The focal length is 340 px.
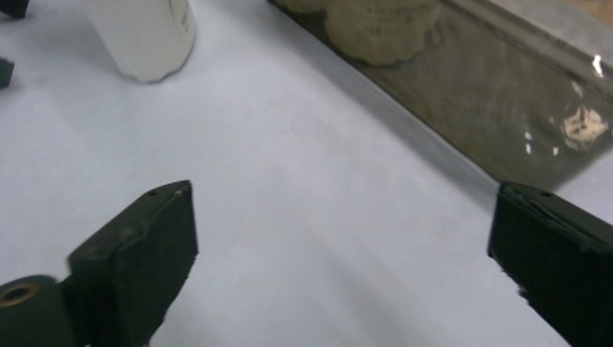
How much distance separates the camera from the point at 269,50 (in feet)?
0.83

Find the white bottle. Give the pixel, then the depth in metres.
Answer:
(142,28), 0.205 metres

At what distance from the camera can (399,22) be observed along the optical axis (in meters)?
0.18

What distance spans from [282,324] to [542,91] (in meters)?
0.15

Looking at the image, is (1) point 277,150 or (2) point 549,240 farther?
(1) point 277,150

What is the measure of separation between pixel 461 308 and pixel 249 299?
0.326 feet

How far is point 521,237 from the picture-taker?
76 millimetres

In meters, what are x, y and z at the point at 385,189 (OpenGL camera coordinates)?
(0.044, -0.009, -0.190)

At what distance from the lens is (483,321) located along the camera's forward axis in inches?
6.02

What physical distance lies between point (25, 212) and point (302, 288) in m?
0.16

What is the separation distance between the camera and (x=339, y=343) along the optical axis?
0.489 feet

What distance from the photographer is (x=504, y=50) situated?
0.14 meters

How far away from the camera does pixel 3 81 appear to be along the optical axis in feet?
0.74

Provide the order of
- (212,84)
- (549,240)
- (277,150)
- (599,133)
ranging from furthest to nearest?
(212,84), (277,150), (599,133), (549,240)

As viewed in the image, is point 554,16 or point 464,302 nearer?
point 464,302

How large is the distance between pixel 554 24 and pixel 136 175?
0.32 m

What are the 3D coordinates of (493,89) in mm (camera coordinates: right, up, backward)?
(88, 40, -157)

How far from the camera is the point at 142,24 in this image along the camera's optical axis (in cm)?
20.3

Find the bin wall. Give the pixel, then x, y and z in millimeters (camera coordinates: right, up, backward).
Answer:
[464, 89], at (81, 43, -171)
